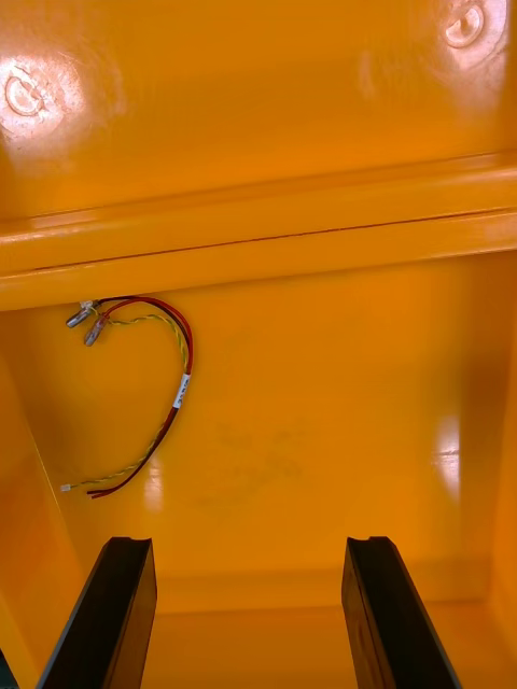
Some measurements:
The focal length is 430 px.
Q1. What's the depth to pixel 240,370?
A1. It's about 25.5 centimetres away.

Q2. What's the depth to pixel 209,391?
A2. It's about 26.1 centimetres away.

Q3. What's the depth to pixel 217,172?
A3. It's about 21.6 centimetres away.

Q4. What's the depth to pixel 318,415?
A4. It's about 26.4 centimetres away.

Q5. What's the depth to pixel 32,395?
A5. It's about 26.6 centimetres away.

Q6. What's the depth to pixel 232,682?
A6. It's about 28.5 centimetres away.

